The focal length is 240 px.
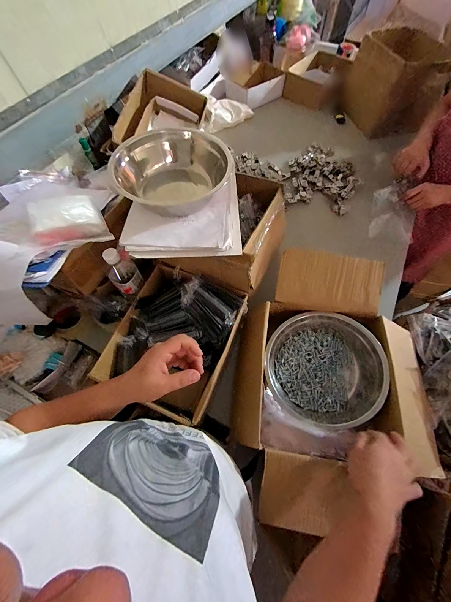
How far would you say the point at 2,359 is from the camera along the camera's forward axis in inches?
23.88

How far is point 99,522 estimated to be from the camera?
0.21 meters

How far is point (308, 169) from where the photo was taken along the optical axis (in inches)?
36.35

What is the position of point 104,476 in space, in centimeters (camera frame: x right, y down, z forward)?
(-12.4, 17.9, 24.9)

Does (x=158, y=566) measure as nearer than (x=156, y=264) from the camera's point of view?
Yes

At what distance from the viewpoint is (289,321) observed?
0.59 meters

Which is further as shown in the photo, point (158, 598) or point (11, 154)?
point (11, 154)

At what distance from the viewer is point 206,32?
904 millimetres

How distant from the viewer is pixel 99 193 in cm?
61.0

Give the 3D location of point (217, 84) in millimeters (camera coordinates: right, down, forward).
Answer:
(-36, -1001, 1127)

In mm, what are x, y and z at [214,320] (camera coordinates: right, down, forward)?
(-27, 46, 576)

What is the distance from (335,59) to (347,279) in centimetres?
132.2

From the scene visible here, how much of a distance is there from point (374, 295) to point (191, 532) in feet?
1.71

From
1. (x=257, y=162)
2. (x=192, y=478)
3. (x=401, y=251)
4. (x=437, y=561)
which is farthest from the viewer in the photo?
(x=257, y=162)

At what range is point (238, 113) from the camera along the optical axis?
1.05 m

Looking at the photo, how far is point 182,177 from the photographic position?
0.59 metres

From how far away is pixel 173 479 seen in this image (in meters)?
0.28

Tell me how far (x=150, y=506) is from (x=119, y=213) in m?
0.56

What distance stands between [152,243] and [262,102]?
110.0cm

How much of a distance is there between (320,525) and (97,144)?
103.8cm

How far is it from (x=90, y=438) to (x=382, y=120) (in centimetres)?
141.5

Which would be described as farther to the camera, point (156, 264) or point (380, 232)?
point (380, 232)

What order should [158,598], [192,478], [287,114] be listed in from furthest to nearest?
[287,114] → [192,478] → [158,598]
